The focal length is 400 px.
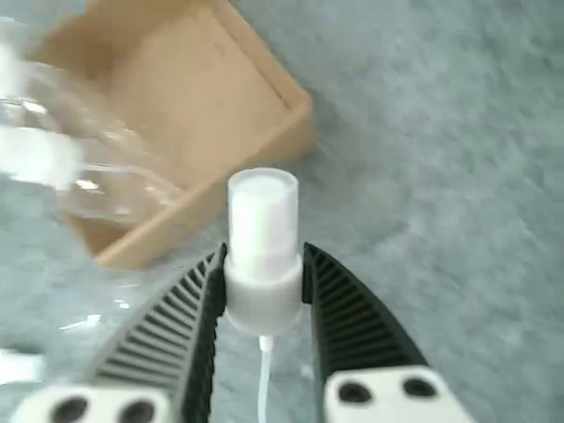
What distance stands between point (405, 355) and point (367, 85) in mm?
251

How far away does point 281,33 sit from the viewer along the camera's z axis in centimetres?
32.8

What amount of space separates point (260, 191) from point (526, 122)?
244 millimetres

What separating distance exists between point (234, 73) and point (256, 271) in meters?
0.248

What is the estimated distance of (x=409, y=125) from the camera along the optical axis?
0.925 feet

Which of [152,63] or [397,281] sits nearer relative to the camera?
[397,281]

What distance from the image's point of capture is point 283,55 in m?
0.321

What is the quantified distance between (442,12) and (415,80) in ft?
0.212

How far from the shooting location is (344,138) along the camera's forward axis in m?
0.288

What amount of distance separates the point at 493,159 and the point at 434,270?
0.086 meters

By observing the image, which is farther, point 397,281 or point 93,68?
point 93,68

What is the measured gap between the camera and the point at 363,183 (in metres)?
0.275

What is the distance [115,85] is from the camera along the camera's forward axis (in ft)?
1.097

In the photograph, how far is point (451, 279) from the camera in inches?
9.73

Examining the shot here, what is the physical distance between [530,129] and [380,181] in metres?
0.104

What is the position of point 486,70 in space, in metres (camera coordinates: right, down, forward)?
(0.147, -0.101, 0.284)

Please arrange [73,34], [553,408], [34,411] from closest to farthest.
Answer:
[34,411], [553,408], [73,34]

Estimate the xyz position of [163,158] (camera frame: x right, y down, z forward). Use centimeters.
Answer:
(-9.1, -4.3, 31.0)

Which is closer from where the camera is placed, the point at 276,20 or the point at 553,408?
the point at 553,408

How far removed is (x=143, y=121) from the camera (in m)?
0.324

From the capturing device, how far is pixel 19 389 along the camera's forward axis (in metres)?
0.275

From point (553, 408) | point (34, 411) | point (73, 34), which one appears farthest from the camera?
point (73, 34)

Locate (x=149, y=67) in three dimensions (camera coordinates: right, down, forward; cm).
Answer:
(-10.9, -12.1, 33.2)
